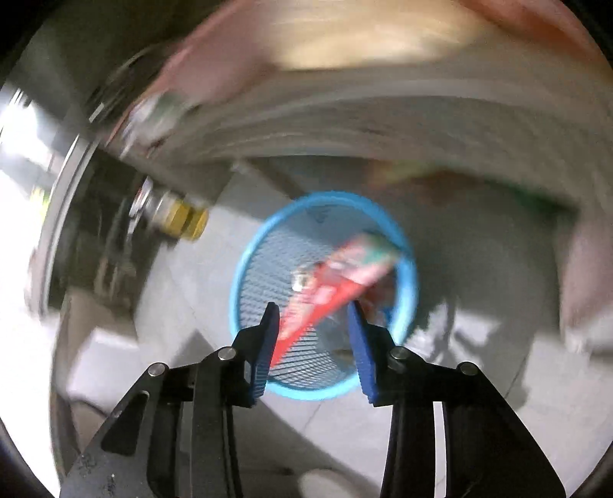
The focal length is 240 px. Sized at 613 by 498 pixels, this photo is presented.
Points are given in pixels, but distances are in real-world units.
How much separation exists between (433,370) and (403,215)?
1.579ft

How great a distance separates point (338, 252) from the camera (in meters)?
0.314

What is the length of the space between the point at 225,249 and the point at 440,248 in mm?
721

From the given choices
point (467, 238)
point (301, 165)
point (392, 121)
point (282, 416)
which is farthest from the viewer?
point (301, 165)

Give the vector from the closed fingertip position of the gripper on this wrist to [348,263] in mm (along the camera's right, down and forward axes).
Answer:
(43, -22, 159)

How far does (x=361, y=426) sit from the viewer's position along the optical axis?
15.29 inches

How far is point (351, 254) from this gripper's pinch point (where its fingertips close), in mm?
173

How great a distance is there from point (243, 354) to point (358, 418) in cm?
46.2

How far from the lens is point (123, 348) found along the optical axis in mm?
951

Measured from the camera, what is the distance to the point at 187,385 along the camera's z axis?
68 millimetres

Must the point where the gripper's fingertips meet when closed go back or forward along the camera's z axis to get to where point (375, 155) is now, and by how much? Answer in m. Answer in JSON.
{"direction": "forward", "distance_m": 0.083}

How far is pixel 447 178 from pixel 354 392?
520 mm

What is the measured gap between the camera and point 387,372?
7.3 cm

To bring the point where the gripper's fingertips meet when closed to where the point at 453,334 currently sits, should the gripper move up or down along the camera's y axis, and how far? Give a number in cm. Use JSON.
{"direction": "down", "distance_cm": 12.0}

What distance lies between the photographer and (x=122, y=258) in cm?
114.4

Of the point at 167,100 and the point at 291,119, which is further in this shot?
the point at 167,100

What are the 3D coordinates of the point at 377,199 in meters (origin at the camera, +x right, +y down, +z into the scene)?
(0.159, -0.127, 0.551)

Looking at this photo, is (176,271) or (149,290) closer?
(176,271)

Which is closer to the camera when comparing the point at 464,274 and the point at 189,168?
the point at 464,274

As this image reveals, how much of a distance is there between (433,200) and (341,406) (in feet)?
1.637

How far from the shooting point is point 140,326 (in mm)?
1183

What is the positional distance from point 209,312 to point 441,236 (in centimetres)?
77.1

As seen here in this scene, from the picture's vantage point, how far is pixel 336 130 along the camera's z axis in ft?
0.675

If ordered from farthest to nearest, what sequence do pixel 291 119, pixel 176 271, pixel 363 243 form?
pixel 176 271, pixel 363 243, pixel 291 119

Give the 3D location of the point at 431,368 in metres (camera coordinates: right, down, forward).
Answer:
(0.043, 0.042, 0.069)

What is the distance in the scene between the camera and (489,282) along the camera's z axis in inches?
14.09

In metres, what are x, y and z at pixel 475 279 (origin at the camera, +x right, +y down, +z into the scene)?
(0.316, 0.054, 0.376)
